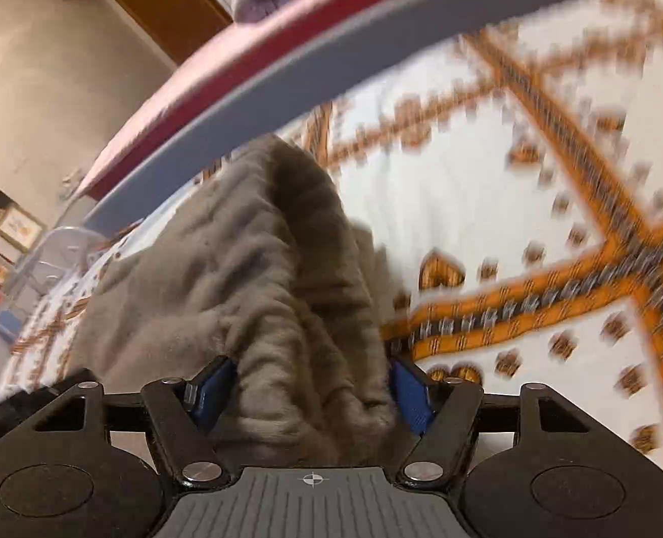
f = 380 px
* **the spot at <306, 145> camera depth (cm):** 36.1
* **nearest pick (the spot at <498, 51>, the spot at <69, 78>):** spot at <498, 51>
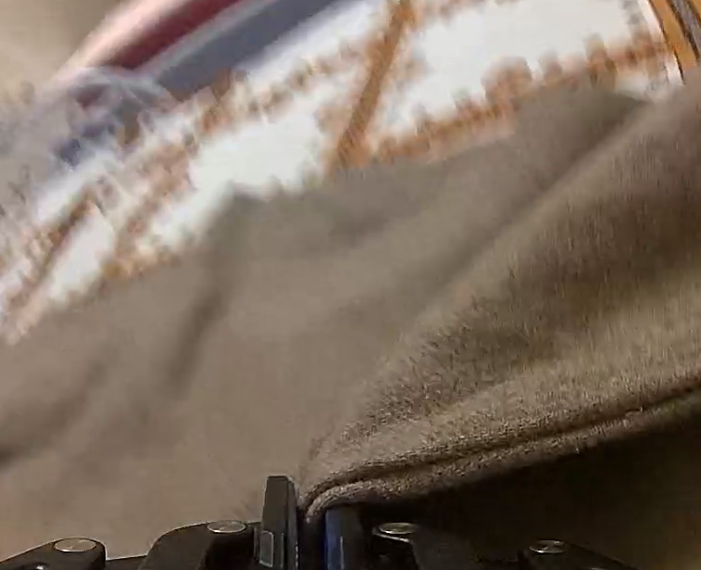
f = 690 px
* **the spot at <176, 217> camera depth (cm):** 45.5
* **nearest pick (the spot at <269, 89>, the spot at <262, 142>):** spot at <262, 142>
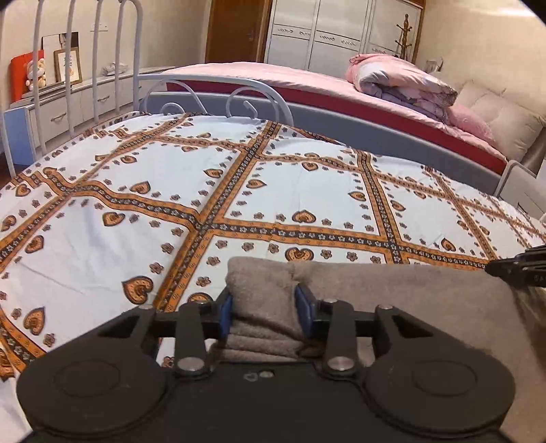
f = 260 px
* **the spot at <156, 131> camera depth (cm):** 43.0
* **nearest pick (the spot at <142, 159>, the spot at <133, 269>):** spot at <133, 269>
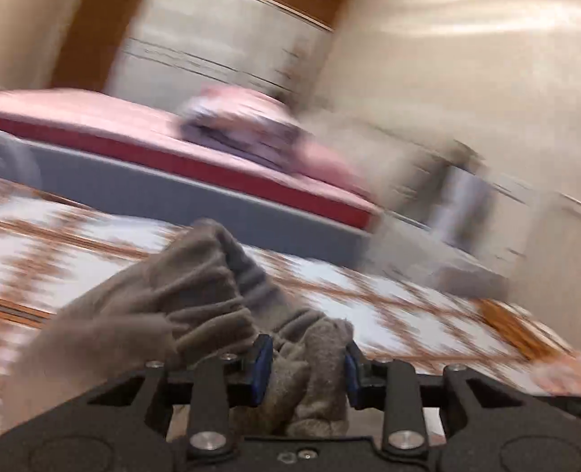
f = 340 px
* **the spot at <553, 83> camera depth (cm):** 107.6
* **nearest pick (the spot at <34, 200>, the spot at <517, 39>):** spot at <34, 200>
